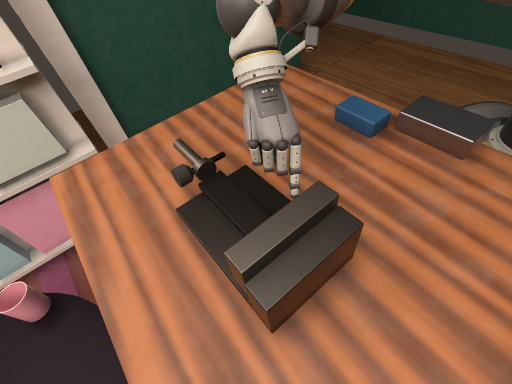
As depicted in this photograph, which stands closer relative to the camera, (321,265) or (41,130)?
(321,265)

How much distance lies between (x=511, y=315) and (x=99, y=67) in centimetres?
169.3

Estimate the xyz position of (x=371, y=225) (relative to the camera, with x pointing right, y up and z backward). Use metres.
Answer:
(0.185, -0.054, -0.434)

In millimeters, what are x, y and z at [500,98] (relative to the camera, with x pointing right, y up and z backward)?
(1713, 655, -1900)

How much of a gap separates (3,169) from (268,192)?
3.770ft

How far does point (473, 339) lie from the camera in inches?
12.62

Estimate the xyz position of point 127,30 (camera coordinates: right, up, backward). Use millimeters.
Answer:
(-640, 804, -1350)

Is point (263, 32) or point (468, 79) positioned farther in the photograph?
point (468, 79)

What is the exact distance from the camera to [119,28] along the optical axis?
1.32 metres

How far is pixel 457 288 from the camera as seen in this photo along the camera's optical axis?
0.36 m

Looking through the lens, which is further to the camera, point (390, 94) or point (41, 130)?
point (390, 94)

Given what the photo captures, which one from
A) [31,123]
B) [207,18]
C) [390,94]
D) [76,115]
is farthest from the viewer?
[76,115]

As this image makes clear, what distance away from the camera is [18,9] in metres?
1.04

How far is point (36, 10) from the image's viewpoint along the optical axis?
107.1 centimetres

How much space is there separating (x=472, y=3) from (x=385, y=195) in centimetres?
297.9

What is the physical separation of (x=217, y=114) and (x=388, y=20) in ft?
10.47

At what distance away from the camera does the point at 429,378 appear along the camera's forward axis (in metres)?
0.30

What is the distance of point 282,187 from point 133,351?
338mm

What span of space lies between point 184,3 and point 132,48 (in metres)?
0.37

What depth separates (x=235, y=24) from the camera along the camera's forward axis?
11.87 inches

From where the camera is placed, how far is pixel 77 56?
1.23 m

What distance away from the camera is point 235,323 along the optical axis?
36.2 centimetres

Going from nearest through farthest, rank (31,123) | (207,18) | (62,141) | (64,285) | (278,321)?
(278,321) → (31,123) → (62,141) → (64,285) → (207,18)
